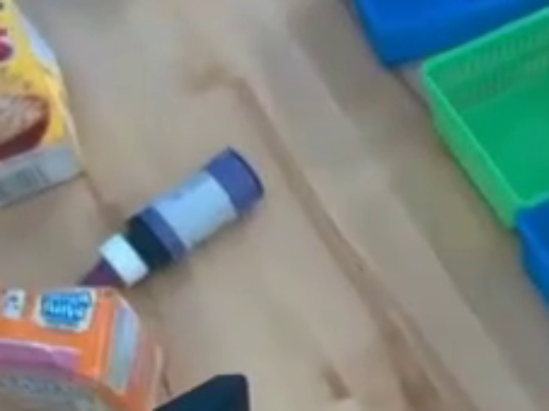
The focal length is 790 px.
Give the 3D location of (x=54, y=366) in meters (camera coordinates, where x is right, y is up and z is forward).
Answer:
(-0.086, -0.065, 0.330)

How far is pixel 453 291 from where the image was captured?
18.17 inches

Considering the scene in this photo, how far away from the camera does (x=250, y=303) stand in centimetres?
46.6

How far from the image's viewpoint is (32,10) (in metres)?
0.574

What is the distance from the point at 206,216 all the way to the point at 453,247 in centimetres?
14.8

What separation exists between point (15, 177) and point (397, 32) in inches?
9.55

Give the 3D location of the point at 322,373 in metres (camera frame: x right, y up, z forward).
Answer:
(0.028, -0.095, 0.443)

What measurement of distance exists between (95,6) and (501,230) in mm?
311

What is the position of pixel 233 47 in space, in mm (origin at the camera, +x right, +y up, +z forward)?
(-24, 105, 553)

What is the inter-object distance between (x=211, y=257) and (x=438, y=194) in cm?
14.5

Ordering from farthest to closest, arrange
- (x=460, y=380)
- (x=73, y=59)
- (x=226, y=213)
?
(x=73, y=59) > (x=226, y=213) > (x=460, y=380)

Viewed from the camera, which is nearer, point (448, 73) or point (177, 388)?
point (177, 388)

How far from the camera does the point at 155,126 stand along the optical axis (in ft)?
1.726

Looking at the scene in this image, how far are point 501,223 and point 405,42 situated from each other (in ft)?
0.436

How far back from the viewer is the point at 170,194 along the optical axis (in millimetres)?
465

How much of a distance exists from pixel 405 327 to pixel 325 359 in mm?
50

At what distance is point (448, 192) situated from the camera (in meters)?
0.494

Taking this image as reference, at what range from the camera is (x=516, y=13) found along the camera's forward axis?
506 millimetres

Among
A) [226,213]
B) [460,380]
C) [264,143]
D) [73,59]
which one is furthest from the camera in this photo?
[73,59]

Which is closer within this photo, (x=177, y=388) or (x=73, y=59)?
(x=177, y=388)

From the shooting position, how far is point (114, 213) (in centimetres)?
49.8

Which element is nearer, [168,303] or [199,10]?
[168,303]

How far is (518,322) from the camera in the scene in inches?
17.70
